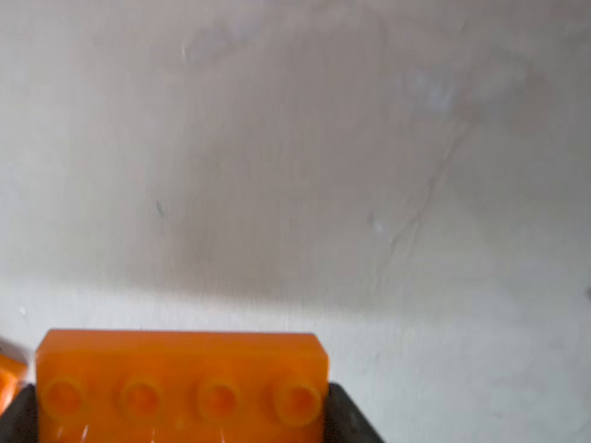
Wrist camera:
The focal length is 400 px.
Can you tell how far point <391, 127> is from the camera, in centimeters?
16.0 cm

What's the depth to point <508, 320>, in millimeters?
175 mm

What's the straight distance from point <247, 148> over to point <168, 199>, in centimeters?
3.4 cm

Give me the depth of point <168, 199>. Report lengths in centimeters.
14.6 cm

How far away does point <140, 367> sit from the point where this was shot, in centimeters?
8.4 cm

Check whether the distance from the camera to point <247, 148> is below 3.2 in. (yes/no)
no

